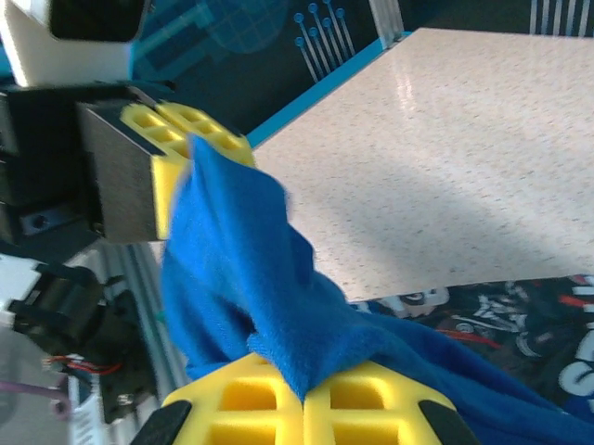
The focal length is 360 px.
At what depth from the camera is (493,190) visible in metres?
0.414

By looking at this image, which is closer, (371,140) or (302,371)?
(302,371)

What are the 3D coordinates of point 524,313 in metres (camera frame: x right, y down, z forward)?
(0.178, 0.069, 0.283)

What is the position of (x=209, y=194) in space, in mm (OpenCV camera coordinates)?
(-24, -9, 97)

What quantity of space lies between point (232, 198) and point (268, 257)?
0.019 metres

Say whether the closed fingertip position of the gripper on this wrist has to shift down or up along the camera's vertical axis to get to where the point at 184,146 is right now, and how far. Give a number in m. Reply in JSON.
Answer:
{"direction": "up", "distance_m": 0.066}

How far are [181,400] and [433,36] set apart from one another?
81.7 centimetres

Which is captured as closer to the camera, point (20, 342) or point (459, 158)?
point (459, 158)

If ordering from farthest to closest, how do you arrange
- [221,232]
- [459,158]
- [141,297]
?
[141,297] → [459,158] → [221,232]

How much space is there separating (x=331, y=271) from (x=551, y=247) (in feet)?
0.735

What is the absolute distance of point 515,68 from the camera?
54.2cm

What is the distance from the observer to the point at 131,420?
409mm

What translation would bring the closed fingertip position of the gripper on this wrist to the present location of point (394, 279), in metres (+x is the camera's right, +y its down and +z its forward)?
(0.103, 0.023, 0.298)

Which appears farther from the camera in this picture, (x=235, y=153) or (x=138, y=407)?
(x=138, y=407)

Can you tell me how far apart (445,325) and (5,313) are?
0.418 meters

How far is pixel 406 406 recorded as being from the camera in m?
0.061

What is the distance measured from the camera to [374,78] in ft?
2.288

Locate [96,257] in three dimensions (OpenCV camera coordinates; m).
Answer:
(-0.381, 0.059, 0.683)

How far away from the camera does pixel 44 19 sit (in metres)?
0.131

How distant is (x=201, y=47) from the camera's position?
66.0cm

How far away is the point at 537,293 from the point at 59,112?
0.340 m

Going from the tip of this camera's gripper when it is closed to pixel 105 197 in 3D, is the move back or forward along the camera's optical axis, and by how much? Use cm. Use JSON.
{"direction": "forward", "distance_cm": 5.7}

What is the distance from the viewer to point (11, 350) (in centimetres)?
58.9

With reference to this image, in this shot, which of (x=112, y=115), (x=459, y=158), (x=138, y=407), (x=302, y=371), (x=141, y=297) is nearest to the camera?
(x=302, y=371)

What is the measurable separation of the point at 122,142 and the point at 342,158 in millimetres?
463

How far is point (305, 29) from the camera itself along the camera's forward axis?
739 mm

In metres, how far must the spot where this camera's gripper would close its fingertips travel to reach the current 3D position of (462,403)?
0.048
